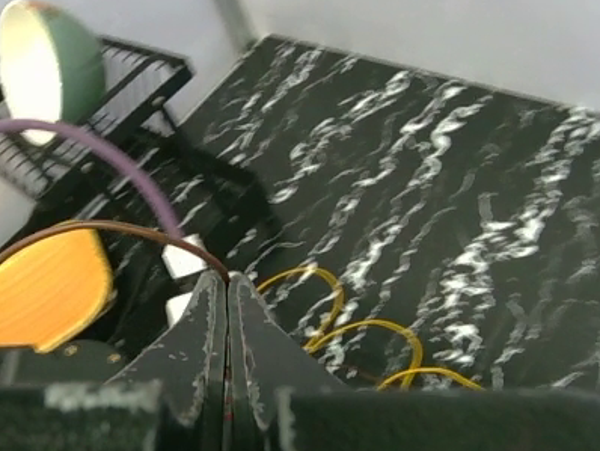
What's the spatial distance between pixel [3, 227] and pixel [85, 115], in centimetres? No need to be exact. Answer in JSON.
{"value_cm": 30}
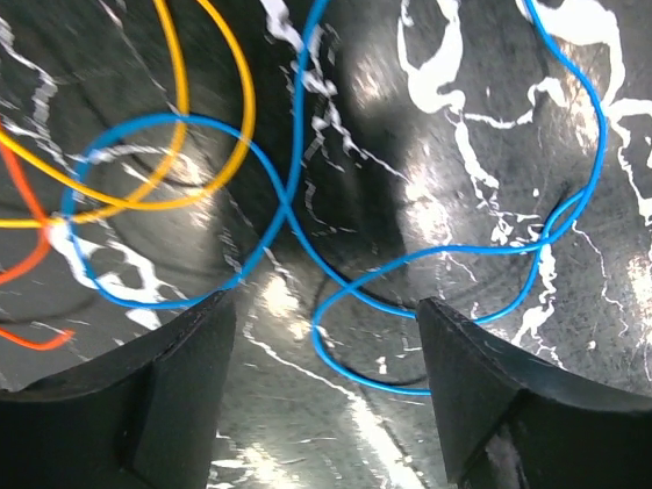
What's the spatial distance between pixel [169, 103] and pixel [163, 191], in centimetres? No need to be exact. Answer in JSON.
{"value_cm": 3}
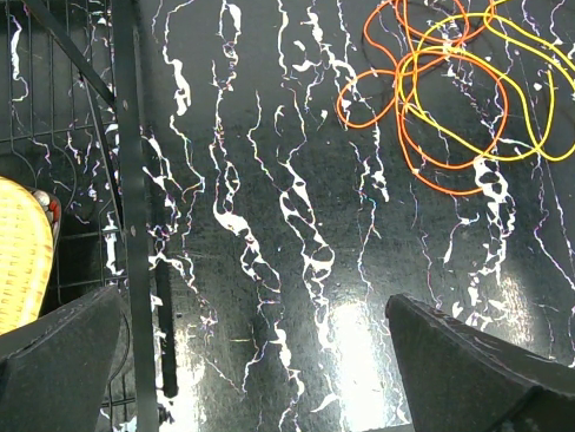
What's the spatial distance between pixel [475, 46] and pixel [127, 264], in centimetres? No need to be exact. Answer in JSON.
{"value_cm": 35}
